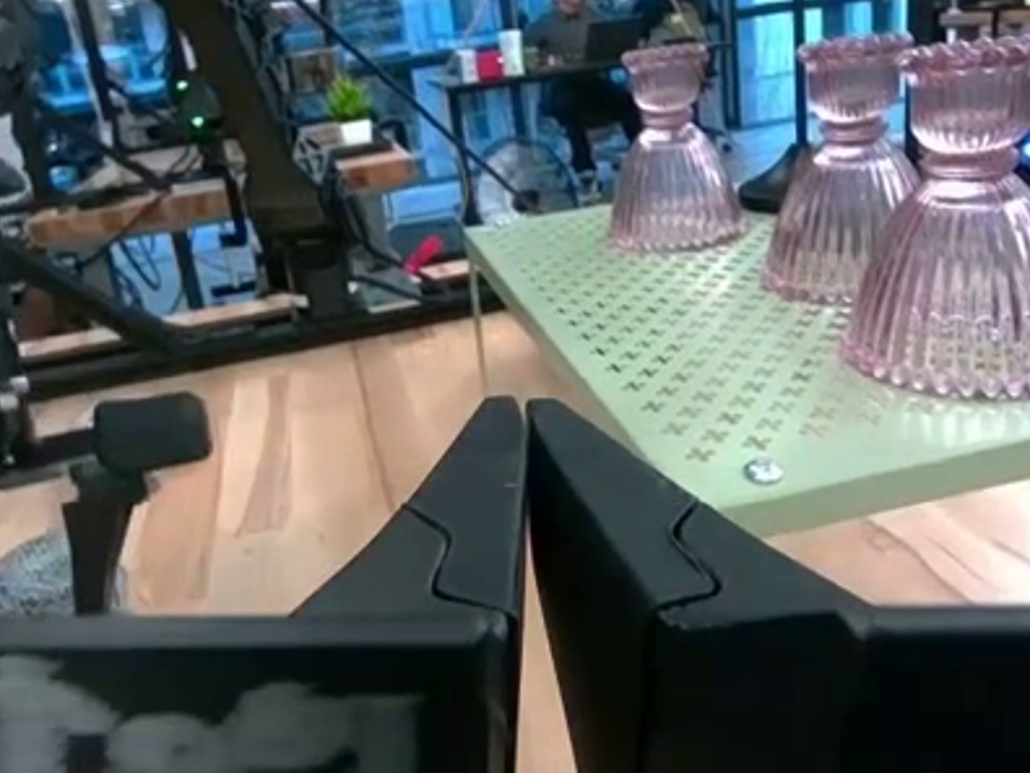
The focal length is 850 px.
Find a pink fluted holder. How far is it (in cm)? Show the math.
Location: (974, 329)
Edge pixels: (939, 45), (978, 396)
Size in pixels = sqrt((978 - 939)^2 + (396 - 45)^2) = 353 px
Real size ≈ 9.7 cm
Depth = focal length * real size / size in pixels = 850 * 9.7 / 353 = 23.4 cm
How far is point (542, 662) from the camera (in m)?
0.346
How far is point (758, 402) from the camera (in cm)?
24.7
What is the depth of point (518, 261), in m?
0.419
